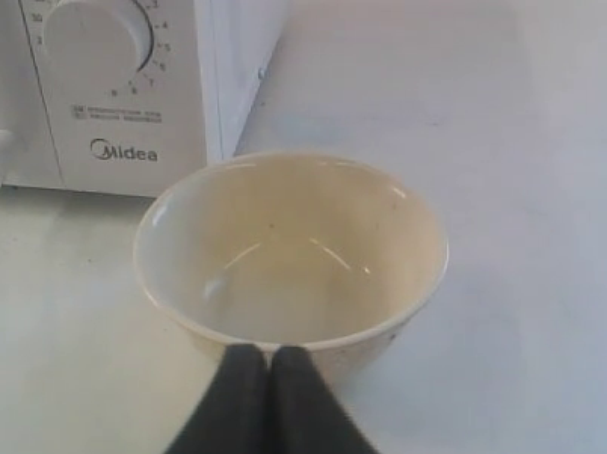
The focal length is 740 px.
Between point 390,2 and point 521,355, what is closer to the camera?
point 521,355

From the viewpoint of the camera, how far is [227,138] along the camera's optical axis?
0.434 meters

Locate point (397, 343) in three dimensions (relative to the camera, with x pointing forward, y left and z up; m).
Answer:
(0.356, -0.044, -0.055)

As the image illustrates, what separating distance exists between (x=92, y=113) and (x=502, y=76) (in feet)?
1.107

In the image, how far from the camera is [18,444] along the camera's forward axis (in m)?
0.306

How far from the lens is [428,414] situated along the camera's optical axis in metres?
0.323

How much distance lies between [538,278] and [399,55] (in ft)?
0.914

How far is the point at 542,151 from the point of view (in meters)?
0.492

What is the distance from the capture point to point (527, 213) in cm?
43.8

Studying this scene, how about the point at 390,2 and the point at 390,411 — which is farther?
the point at 390,2

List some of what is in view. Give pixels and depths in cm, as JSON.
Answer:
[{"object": "bowl", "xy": [290, 252], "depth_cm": 38.5}]

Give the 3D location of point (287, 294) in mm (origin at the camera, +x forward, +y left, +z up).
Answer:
(373, 8, -34)

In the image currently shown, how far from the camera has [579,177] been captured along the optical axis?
46.8cm

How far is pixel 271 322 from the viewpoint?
359 mm

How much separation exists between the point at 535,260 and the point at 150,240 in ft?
0.680

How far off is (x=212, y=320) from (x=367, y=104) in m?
0.247

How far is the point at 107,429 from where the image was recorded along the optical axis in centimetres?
31.3
